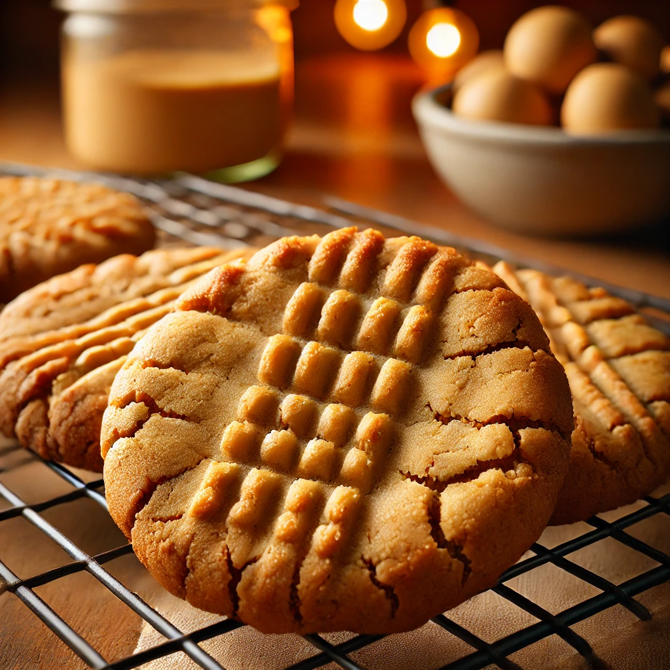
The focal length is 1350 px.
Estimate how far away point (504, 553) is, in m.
0.421
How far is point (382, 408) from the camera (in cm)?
44.1
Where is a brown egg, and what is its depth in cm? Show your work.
Location: (608, 101)
Endpoints: (563, 103), (653, 99)
Size in pixels = √((653 - 563)² + (103 - 99)²) = 90 px
Physical size ≈ 4.4 cm
Depth = focal length · physical size / size in pixels = 1350 · 4.4 / 90 = 66.0 cm
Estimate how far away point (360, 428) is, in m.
0.437
